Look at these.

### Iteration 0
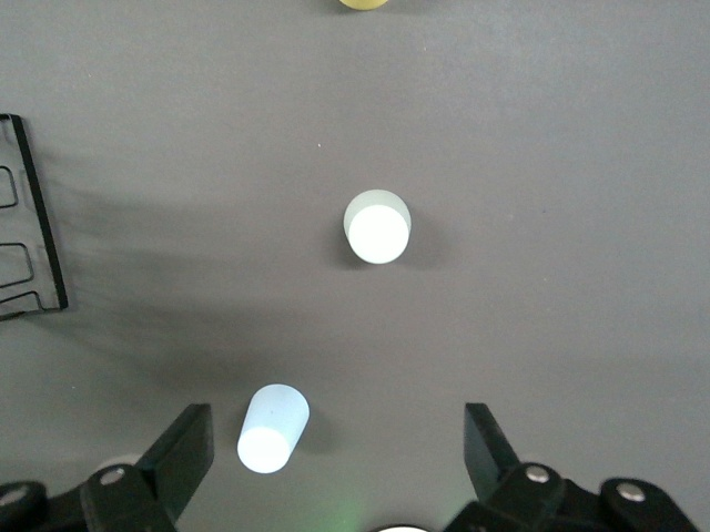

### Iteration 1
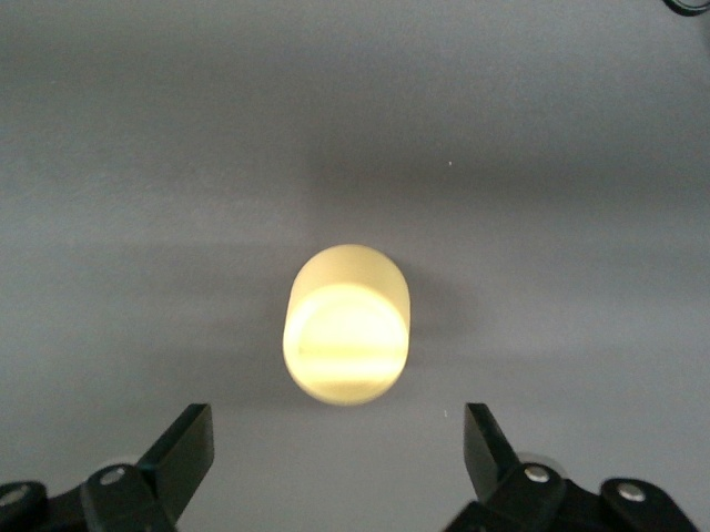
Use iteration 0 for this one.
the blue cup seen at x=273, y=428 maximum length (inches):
4.1
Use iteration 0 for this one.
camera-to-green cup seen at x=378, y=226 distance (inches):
15.9
